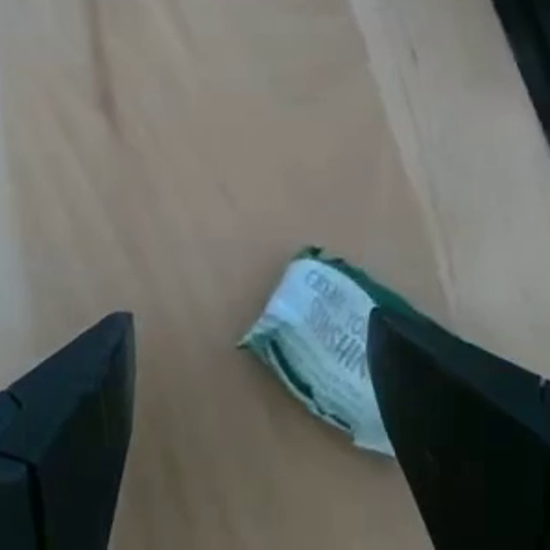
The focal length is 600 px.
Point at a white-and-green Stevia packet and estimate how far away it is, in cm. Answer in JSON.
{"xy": [305, 338], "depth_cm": 13.1}
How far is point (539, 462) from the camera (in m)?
0.061
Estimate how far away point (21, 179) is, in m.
0.136
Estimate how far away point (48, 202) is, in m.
0.136
